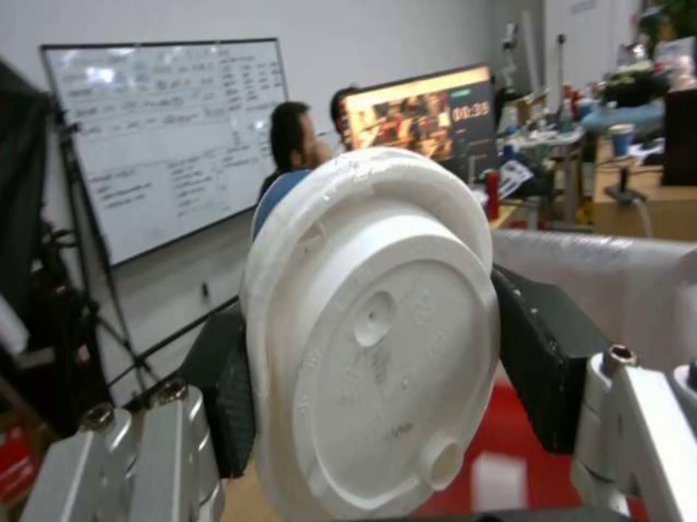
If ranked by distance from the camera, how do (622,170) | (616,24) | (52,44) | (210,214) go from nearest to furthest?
(622,170)
(52,44)
(210,214)
(616,24)

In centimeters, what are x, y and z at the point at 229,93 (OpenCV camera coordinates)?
(-83.6, -90.9, 246.2)

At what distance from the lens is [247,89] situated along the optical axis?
2.557 meters

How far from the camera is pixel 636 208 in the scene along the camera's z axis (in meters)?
1.220

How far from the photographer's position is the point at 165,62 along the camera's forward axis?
215.3cm

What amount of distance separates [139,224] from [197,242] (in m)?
0.481

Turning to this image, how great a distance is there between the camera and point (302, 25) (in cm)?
295.0

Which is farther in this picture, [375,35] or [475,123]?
[375,35]

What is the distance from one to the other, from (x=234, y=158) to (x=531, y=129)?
2.142 m

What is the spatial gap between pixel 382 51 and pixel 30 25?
9.530 feet

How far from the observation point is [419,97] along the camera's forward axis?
133.2 centimetres

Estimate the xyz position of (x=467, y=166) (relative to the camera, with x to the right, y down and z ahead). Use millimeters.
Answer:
(465, -291, 1370)

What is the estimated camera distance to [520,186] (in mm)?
1540

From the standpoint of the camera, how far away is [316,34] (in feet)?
10.047

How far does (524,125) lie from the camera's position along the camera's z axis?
263.7 cm

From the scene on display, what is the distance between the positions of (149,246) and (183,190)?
0.340 meters

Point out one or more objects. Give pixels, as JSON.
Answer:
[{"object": "white-lidded cup", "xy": [374, 334]}]
